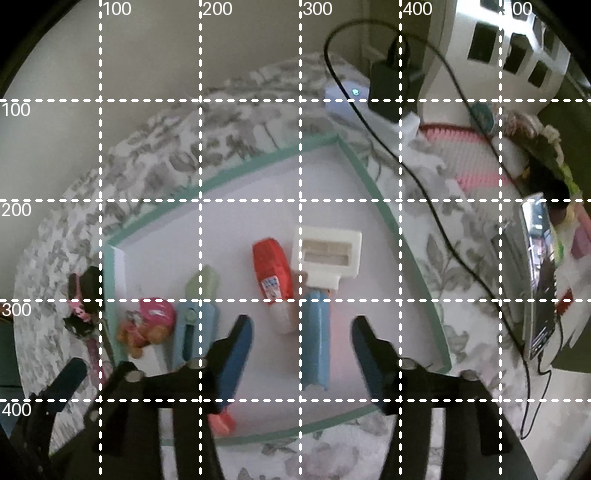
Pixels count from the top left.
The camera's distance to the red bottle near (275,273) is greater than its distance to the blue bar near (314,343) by 33 mm.
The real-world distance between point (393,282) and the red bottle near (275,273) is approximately 96 mm.
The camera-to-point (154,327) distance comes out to 158 mm.
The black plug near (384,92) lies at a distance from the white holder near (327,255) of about 172 mm.
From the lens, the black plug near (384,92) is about 166 mm away.
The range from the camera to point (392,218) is 168 mm.
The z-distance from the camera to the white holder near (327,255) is 167 mm.
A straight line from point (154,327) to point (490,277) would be 318 mm long.
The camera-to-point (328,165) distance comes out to 215 mm.
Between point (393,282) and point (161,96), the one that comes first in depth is point (393,282).
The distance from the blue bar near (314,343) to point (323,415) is 79 mm.
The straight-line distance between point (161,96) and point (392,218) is 480 mm.
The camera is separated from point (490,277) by 168 mm.
